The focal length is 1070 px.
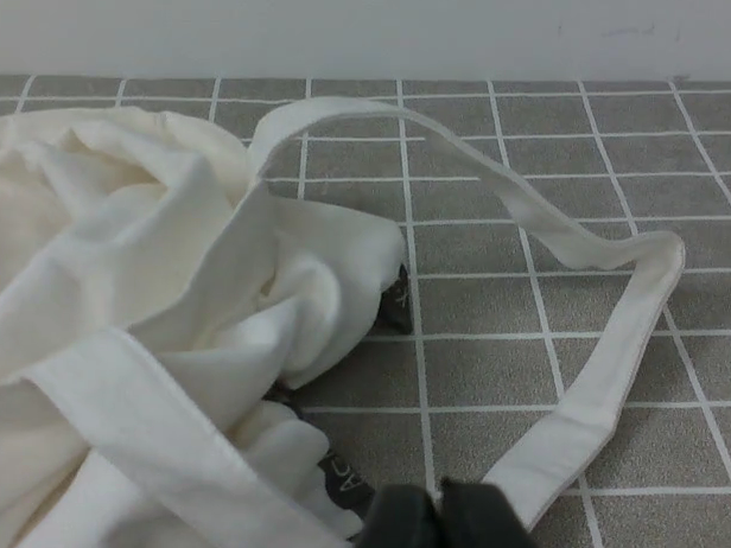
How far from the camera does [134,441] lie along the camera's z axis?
0.257m

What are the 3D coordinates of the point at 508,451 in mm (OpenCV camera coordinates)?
(49, 61, 368)

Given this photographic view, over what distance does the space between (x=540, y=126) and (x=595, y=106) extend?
0.039 metres

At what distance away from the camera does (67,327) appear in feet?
1.033

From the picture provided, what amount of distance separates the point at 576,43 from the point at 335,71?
0.135 m

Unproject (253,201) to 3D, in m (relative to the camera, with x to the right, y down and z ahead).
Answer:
(-0.037, -0.024, 0.353)

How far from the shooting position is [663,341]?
417 mm

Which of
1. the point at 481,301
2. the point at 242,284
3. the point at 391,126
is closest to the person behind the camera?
the point at 242,284

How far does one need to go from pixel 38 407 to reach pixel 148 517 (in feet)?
0.138

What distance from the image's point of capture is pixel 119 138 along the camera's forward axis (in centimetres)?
41.3

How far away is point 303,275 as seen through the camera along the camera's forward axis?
1.170 feet

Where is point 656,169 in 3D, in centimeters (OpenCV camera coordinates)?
(14.3, -5.1, 52.5)

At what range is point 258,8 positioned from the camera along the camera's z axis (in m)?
0.577

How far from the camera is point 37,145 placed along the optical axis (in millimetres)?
421

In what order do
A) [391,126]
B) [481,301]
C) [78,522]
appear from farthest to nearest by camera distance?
[391,126]
[481,301]
[78,522]

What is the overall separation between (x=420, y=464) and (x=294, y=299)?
7.2 centimetres

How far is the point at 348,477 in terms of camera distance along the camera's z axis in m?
0.352

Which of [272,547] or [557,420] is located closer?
[272,547]

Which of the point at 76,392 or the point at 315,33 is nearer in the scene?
the point at 76,392

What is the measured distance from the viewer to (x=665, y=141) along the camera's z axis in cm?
54.7

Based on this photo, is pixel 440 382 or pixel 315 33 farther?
pixel 315 33

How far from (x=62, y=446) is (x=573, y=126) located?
35.8 cm

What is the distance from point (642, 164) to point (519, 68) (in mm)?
113
